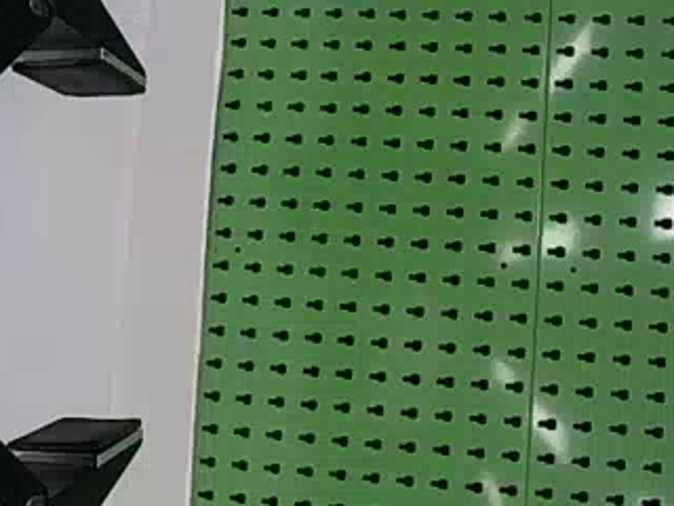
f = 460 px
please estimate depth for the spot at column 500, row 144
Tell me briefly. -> Approximately 66.2 cm.
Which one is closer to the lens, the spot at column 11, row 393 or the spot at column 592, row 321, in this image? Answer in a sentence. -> The closer one is the spot at column 11, row 393.
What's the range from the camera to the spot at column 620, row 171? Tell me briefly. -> Somewhere near 63.7 cm.
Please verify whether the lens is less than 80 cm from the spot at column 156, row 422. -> Yes
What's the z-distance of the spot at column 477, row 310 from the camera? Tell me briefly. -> 65.5 cm.
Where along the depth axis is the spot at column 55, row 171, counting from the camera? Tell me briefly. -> Looks like 40.2 cm.
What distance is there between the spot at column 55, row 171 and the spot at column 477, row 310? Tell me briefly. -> Roughly 53.6 cm.
